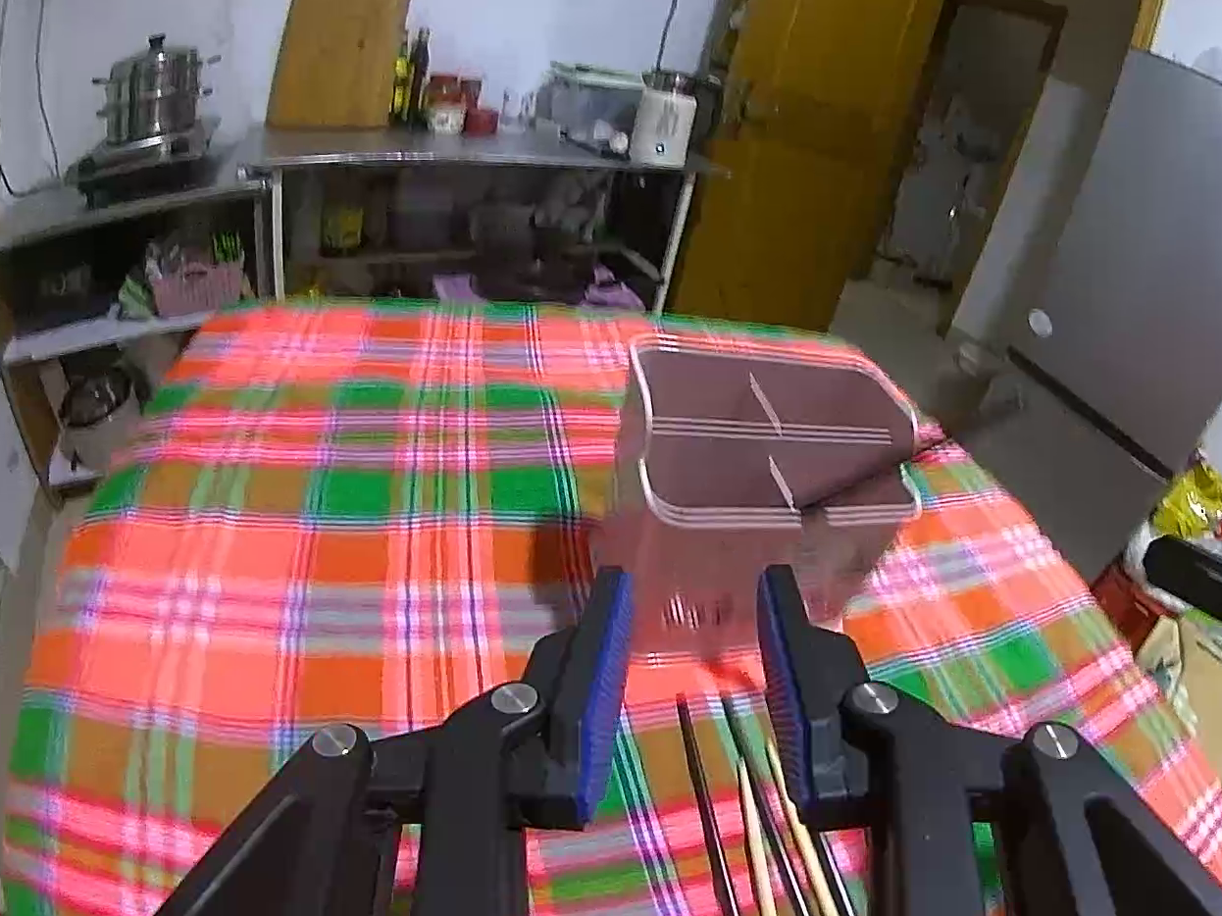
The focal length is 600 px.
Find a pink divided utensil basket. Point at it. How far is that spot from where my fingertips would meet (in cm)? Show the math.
Where the fingertips would meet: pixel (699, 584), depth ~ 13.1 cm
Pink divided utensil basket: pixel (732, 442), depth ~ 29.2 cm
Ahead = object depth - fingertip depth = 29.2 - 13.1 = 16.1 cm
Right of the fingertips ~ 1.6 cm
Down from the fingertips ~ -2.7 cm
Distance = sqrt(ahead**2 + right**2 + down**2) = sqrt(16.1**2 + 1.6**2 + (-2.7)**2) = 16.4 cm
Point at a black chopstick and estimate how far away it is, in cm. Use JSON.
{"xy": [687, 735], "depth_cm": 27.5}
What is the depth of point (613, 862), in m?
0.212
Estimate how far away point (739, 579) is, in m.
0.287
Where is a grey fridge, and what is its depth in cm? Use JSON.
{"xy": [1189, 226], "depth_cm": 83.4}
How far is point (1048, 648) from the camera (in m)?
0.370
